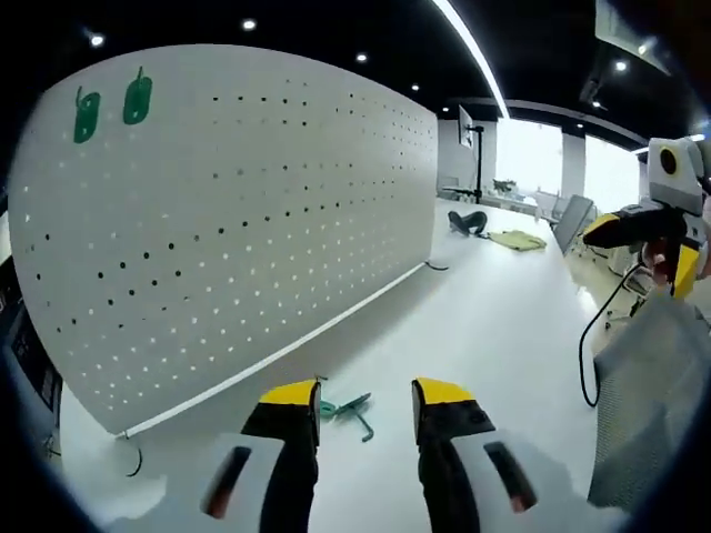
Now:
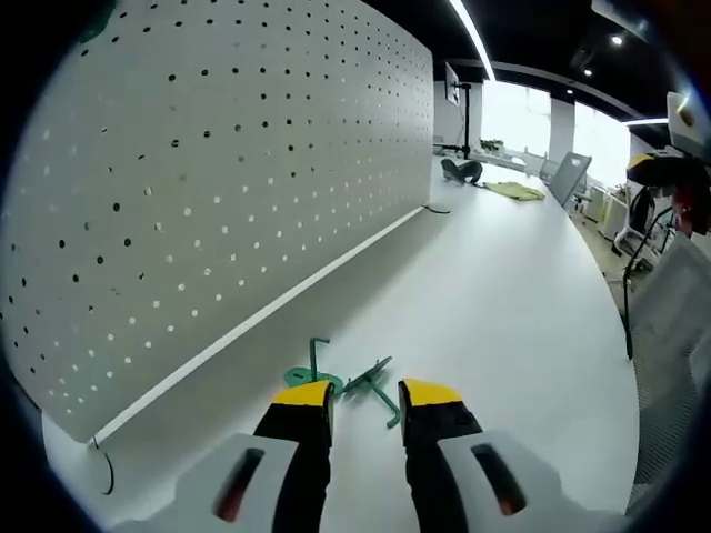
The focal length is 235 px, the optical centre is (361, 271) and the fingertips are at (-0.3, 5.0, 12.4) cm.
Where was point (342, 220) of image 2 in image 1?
[336, 274]
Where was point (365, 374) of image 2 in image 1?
[349, 403]
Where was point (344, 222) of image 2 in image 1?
[338, 276]
